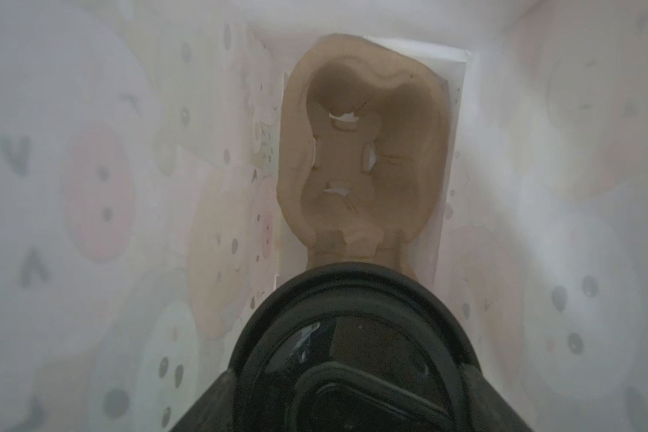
Operator: how far is the hand from the tan two-cup carrier @ (361, 154) at the finger tips
I need it in cm.
Robot: 16.5
